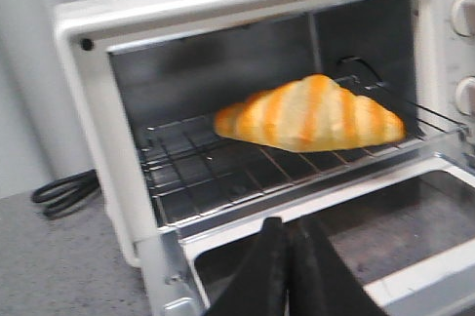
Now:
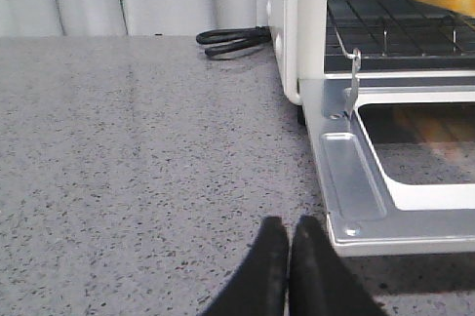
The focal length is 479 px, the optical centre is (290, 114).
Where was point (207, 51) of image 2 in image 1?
[45, 212]
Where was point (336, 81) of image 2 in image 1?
[170, 234]
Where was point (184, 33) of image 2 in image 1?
[18, 191]
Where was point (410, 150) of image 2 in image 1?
hidden
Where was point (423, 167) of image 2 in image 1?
hidden
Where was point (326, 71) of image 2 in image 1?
[158, 226]
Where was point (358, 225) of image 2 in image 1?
out of view
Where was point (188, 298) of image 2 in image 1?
out of view
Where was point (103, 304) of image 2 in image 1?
out of view
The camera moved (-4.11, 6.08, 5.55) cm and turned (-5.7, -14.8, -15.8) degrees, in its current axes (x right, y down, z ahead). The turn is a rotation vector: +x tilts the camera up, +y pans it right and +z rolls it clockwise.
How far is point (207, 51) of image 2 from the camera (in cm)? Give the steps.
Same point in image 1: (45, 212)
Lens distortion: small
Without the rotation = (45, 212) rotated by (5.7, 14.8, 15.8) degrees = (177, 110)
Disparity in y = 110 − 51 = 59 px
Pixels from centre = 110 − 114 = -4 px
Depth = (focal length × move down − pixels from centre × move ahead) ÷ disparity = (479 × 6.08 − (-4) × 5.55) ÷ 59 = (2912.32 − (-22.2)) ÷ 59 = 2934.52 ÷ 59 = 49.7 cm
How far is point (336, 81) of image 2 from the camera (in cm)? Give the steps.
Same point in image 1: (170, 234)
Lens distortion: small
Without the rotation = (170, 234) rotated by (5.7, 14.8, 15.8) degrees = (276, 163)
Disparity in y = 163 − 81 = 82 px
Pixels from centre = 163 − 114 = 49 px
Depth = (focal length × move down − pixels from centre × move ahead) ÷ disparity = (479 × 6.08 − 49 × 5.55) ÷ 82 = (2912.32 − 271.95) ÷ 82 = 2640.37 ÷ 82 = 32.2 cm
